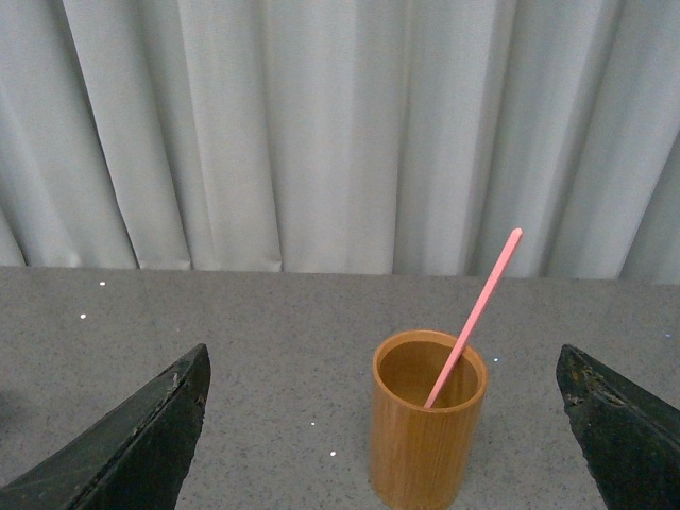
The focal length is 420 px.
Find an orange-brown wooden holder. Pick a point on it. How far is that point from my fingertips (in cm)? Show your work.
Where the fingertips would meet: at (373, 355), depth ≈ 10.0 cm
Orange-brown wooden holder: at (421, 445), depth ≈ 29.5 cm
Ahead = object depth − fingertip depth = 29.5 − 10.0 = 19.5 cm
Right of the fingertips ≈ 4.9 cm
Down from the fingertips ≈ 10.7 cm
Straight-line distance = √(ahead² + right² + down²) = √(19.5² + 4.9² + 10.7²) = 22.8 cm
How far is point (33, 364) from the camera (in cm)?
48.5
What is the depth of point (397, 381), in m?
0.348
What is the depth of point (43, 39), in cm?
49.1
